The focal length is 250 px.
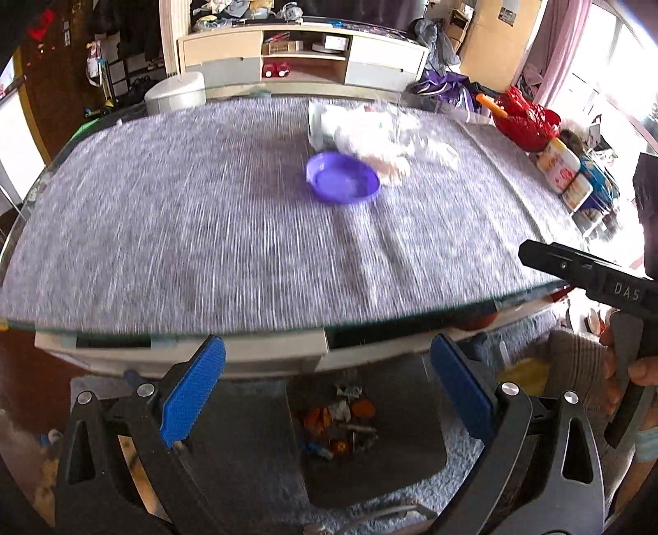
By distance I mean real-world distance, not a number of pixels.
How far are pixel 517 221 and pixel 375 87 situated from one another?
1.47m

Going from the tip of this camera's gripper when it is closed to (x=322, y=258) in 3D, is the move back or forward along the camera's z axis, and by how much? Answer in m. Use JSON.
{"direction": "forward", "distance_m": 0.075}

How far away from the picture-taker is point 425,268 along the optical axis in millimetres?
214

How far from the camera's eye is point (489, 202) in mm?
290

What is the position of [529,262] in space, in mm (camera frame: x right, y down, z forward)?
(134, -2, 132)

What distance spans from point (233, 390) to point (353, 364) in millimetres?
305

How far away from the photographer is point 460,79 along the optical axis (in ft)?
4.06

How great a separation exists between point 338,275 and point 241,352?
0.19m

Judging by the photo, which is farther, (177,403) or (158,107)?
(158,107)

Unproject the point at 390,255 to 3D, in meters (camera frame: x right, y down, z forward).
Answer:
(0.052, -0.009, 0.216)

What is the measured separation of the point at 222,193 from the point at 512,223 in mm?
359

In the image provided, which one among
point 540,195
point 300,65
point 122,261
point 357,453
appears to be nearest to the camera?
point 122,261

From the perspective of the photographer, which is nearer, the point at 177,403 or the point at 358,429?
the point at 177,403

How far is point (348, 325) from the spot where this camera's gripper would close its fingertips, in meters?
0.05

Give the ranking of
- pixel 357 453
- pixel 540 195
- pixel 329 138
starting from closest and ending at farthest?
pixel 329 138 → pixel 540 195 → pixel 357 453

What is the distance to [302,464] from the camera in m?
0.39

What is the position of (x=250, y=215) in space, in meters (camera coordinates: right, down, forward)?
(-0.072, -0.046, 0.220)

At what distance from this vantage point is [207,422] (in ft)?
1.35

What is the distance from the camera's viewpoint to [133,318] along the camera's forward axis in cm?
15.2

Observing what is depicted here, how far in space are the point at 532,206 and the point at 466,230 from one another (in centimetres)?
20.8

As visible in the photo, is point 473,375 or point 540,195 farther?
point 540,195

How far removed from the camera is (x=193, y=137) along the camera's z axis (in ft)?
0.94

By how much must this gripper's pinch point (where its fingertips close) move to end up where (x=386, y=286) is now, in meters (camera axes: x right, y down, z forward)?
(0.045, -0.018, 0.068)

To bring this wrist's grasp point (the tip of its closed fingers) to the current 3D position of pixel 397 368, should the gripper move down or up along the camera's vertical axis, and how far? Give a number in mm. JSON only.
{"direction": "down", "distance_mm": 108}

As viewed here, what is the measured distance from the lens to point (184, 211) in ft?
0.70

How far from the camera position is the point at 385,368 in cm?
31.9

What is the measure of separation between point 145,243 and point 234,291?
107mm
